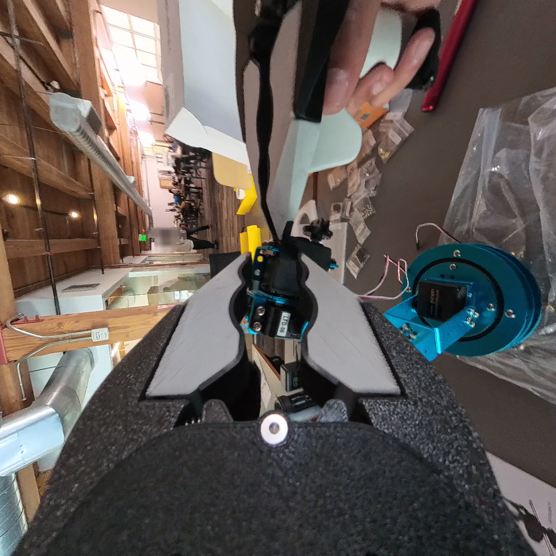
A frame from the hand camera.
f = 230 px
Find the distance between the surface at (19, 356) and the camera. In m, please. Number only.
2.026

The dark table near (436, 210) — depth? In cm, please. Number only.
33.2

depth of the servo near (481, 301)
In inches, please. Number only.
9.0

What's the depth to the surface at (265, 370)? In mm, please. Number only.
2011

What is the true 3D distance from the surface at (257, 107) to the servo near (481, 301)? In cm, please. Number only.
26.2

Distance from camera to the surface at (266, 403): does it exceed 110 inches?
No.

